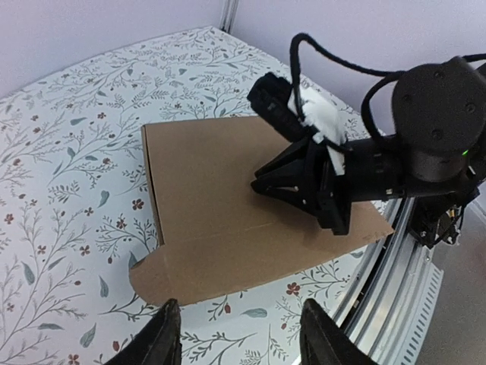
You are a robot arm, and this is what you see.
**OK, so which way does the flower-patterned table cover located at 77,226 need to be slid to line up with the gripper, left or right in this view?**
right

**From the camera's view, compared with the flower-patterned table cover located at 77,226, is the box located at 230,239 right or left?**
right

**Quick check: if the gripper pushes 20 cm straight ahead, do the fingertips go beyond the box located at 230,239?**
yep

